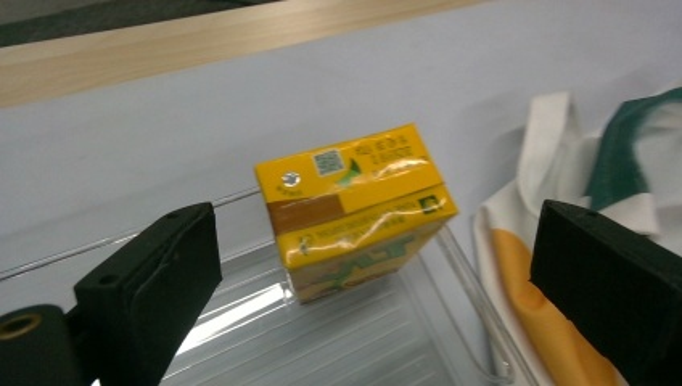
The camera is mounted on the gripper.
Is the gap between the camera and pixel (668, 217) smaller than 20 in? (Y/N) Y.
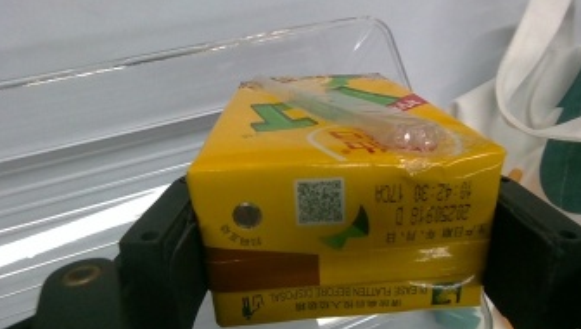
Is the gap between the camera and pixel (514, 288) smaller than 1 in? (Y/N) N.
